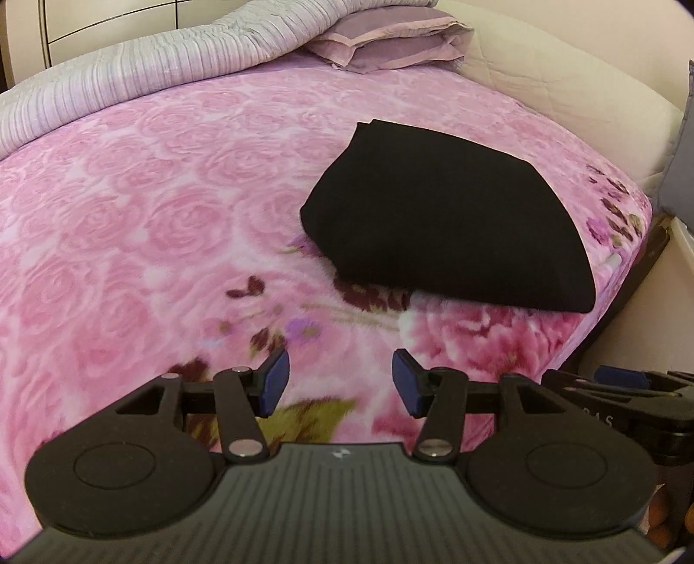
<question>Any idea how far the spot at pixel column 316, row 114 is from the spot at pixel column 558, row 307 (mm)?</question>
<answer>451mm</answer>
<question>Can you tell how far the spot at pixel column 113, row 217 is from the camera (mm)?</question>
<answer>280mm</answer>
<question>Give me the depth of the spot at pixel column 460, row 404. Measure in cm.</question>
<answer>7.7cm</answer>
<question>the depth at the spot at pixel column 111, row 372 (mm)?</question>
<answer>169mm</answer>
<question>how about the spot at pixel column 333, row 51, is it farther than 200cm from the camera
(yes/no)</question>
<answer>no</answer>
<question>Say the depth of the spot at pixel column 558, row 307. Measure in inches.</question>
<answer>9.0in</answer>
